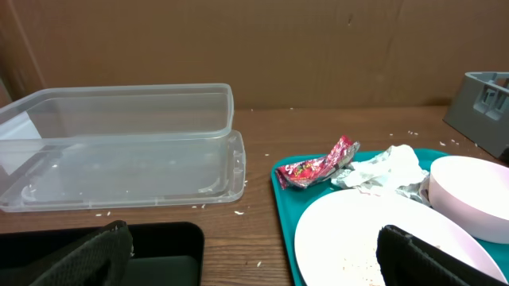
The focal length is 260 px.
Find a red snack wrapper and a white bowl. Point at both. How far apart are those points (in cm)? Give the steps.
Red snack wrapper: at (306, 173), depth ≈ 36.4 cm
White bowl: at (469, 179), depth ≈ 34.6 cm
Offset across the image ≈ 21.9 cm
Depth offset = 36.4 − 34.6 = 1.8 cm
Total distance = √(offset across the image² + depth offset²) = √(21.9² + 1.8²) = 22.0 cm
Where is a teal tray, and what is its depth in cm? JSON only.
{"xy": [294, 199], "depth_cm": 34.6}
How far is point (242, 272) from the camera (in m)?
0.261
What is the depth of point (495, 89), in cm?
45.3
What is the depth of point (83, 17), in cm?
50.2
